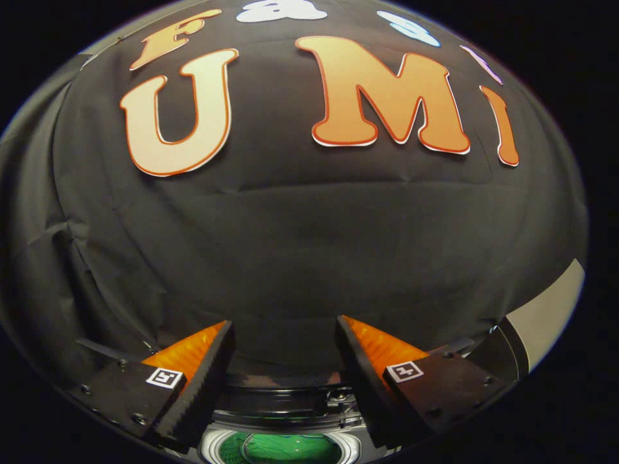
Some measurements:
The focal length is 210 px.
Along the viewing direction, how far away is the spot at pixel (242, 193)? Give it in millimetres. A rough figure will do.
371 mm
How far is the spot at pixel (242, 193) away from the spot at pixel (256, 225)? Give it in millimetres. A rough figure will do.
76 mm
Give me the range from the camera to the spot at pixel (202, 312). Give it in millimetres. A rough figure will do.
501 mm
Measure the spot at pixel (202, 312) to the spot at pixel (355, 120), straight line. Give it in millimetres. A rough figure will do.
664 mm
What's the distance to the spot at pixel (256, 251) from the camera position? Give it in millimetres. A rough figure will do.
420 mm
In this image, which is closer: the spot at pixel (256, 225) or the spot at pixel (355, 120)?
The spot at pixel (355, 120)
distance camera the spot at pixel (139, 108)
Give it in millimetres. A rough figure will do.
263 mm
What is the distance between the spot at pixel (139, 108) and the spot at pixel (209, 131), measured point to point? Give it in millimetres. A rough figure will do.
235 mm
